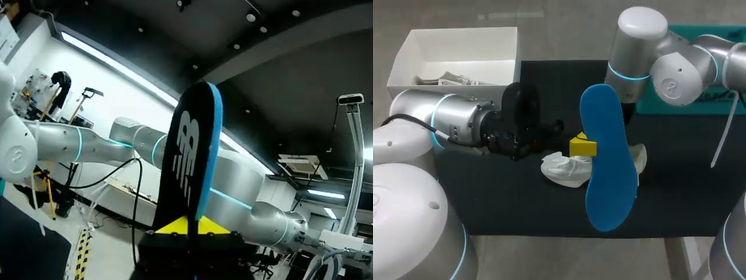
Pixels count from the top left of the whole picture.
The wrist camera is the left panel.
How much distance separates the camera from point 260,129 (m)? Leave out the unit. Answer: 3.8
what is distance of point 323,121 to the camera
Report lengths in m. Leave out the unit. Answer: 2.3
how far apart point 251,56 and point 264,68
Report lengths in m. Leave out the unit. Answer: 0.6
Is point 251,56 in front of point 264,68, as seen from the camera? Return a boolean. Answer: true
What's the camera depth reading for point 317,94 (m)? Leave out the unit. Answer: 2.0
What distance is point 269,88 from the camera at (m)? Leave out the unit. Answer: 2.6
